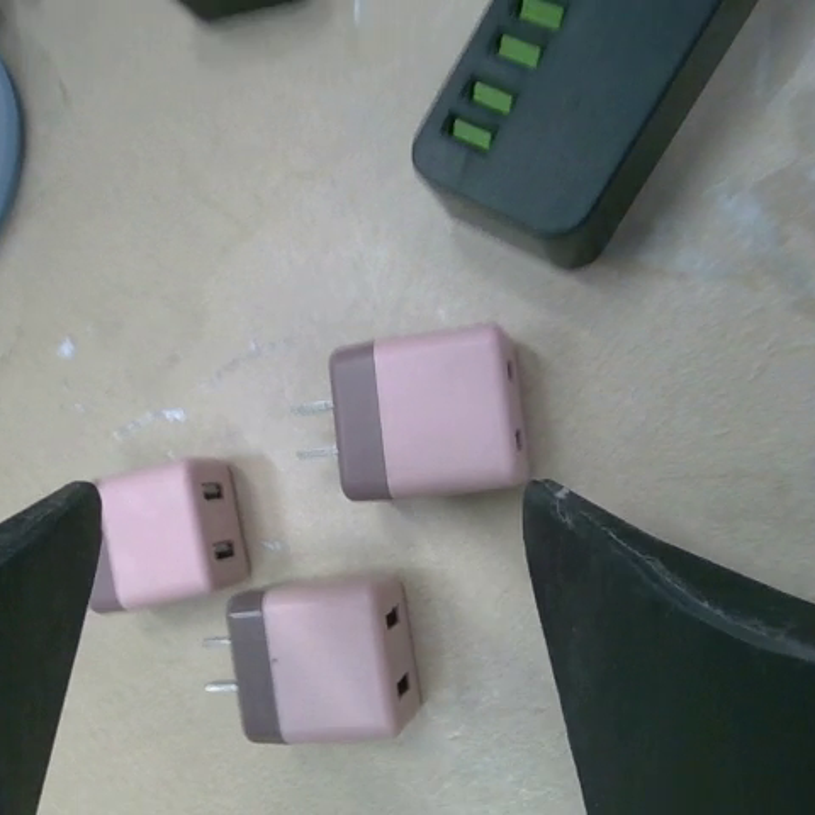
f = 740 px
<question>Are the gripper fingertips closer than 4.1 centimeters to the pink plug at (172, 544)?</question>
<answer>no</answer>
